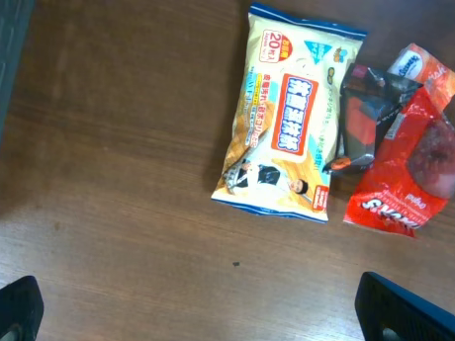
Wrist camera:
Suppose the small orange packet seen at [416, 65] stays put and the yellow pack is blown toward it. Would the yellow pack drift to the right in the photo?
yes

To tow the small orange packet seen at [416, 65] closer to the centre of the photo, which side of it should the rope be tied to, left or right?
left

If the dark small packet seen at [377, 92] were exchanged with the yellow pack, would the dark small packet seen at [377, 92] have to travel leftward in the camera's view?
yes

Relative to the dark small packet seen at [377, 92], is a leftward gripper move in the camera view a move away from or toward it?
away from

